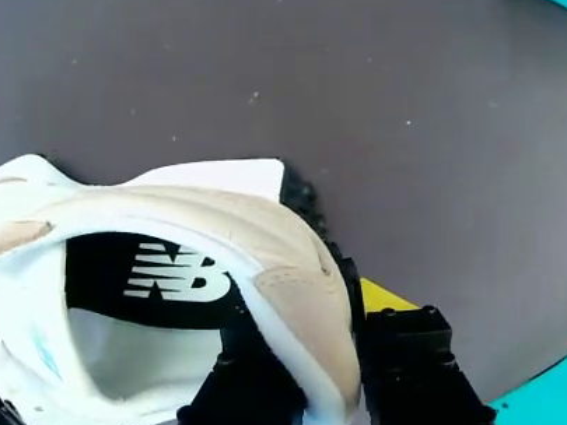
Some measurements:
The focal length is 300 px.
Question: Where along the depth axis is the spot at [410, 88], counting from the camera?
A: 1.44 m
B: 0.14 m
C: 0.66 m
D: 0.31 m
Answer: B

Question: Please verify whether the lens is less than 0.07 m from the spot at [109, 164].
A: No
B: Yes
Answer: A

Question: camera to the spot at [450, 62] distance pls
A: 0.14 m
B: 0.29 m
Answer: A

